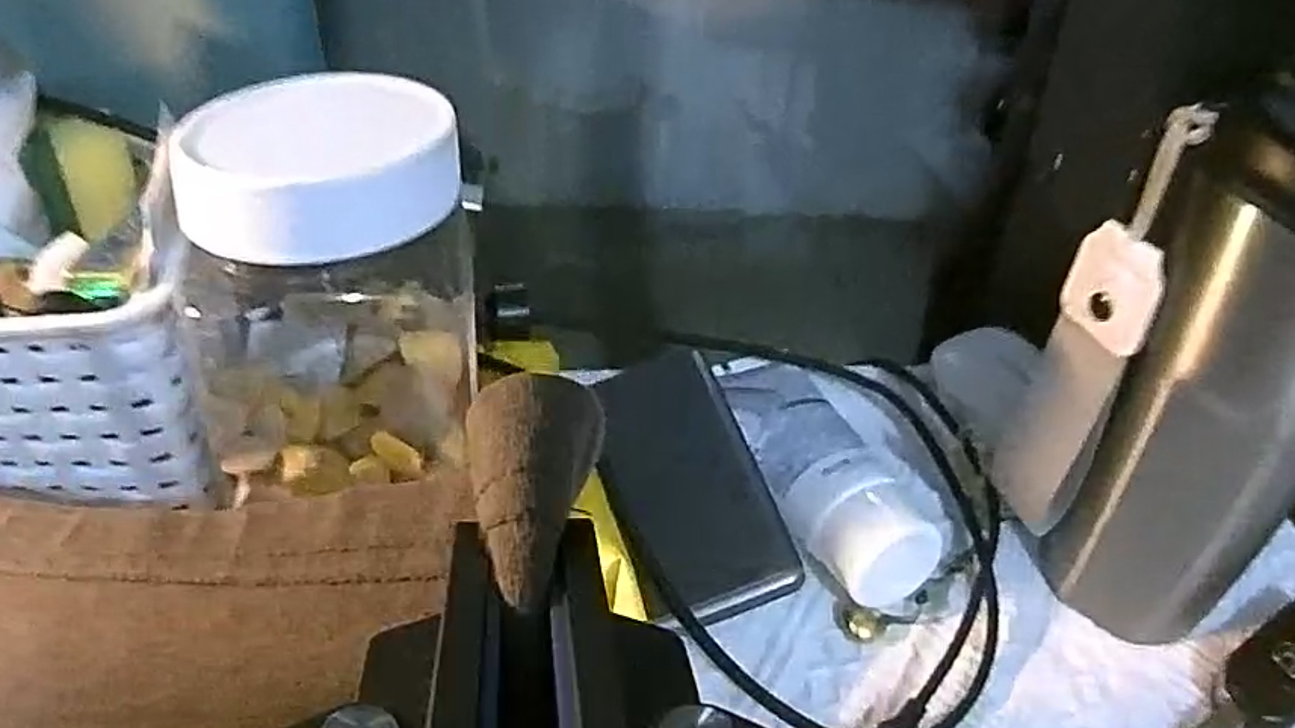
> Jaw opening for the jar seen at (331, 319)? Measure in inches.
2.6
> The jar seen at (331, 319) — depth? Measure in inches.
7.9
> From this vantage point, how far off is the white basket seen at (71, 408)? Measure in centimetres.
20.6
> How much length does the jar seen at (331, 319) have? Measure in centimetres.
9.8
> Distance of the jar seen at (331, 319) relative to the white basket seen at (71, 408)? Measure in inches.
2.7
